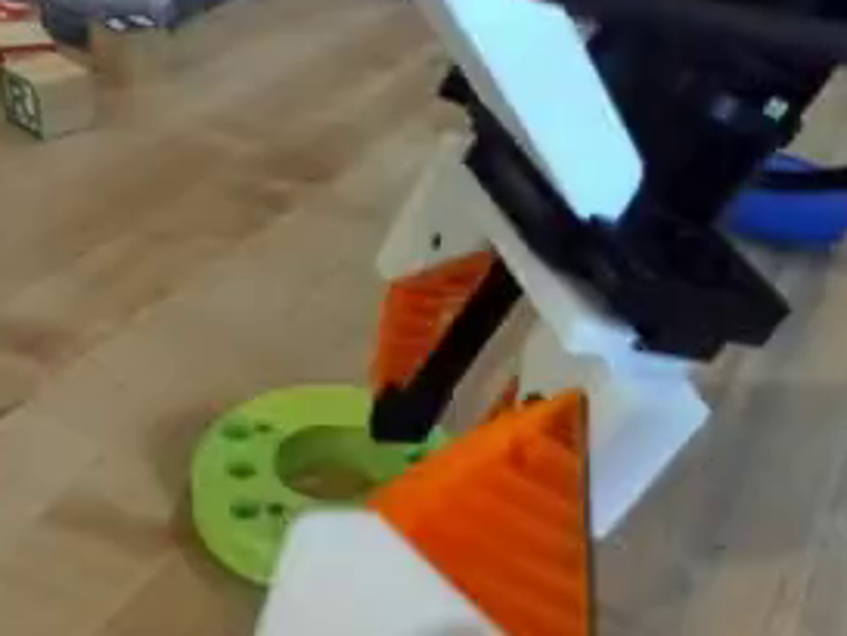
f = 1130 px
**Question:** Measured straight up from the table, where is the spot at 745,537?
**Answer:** 0.0 cm

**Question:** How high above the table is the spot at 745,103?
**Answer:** 17.5 cm

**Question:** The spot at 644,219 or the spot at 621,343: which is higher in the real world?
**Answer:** The spot at 644,219

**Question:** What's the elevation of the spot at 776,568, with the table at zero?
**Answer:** 0.0 cm

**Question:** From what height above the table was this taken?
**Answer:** 27.9 cm

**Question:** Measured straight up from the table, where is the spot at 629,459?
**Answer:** 9.2 cm

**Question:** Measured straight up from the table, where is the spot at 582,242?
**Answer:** 14.3 cm

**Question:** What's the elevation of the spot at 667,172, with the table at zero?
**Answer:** 15.5 cm

